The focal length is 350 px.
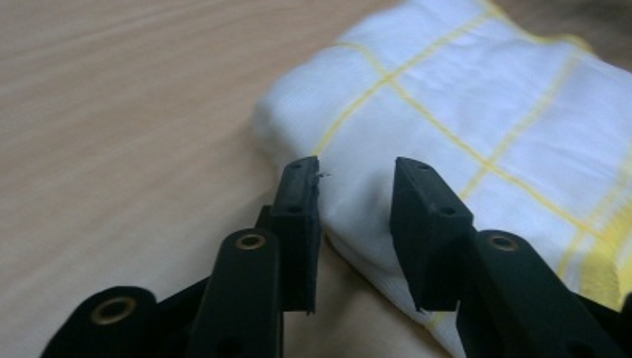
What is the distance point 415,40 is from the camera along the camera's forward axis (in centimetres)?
13.9

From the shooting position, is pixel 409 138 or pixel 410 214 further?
pixel 409 138

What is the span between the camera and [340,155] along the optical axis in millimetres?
101

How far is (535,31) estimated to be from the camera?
184 mm

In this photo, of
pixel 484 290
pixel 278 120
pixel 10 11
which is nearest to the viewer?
pixel 484 290

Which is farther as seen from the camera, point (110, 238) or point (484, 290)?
point (110, 238)

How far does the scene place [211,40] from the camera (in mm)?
163

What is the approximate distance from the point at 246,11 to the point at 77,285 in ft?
0.46

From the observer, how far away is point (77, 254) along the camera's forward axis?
0.366 feet

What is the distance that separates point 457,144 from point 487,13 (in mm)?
91

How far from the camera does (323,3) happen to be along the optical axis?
18.3 centimetres

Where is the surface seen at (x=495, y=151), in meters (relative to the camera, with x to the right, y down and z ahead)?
(0.059, -0.009, 0.112)

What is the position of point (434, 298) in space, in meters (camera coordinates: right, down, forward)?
(0.025, 0.025, 0.073)

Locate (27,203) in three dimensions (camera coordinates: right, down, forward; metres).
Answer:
(-0.098, 0.008, 0.119)

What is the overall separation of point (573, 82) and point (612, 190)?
56 mm

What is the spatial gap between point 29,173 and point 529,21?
0.24 metres

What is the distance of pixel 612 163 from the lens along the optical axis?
0.11 m

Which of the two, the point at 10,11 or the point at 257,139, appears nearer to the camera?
the point at 257,139

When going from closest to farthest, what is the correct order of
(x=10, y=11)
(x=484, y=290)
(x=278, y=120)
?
(x=484, y=290) → (x=278, y=120) → (x=10, y=11)

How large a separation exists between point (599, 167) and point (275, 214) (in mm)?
108

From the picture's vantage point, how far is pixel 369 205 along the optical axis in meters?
0.10

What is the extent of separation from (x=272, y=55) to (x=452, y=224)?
12.3 cm

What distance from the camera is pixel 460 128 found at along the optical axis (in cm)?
11.6
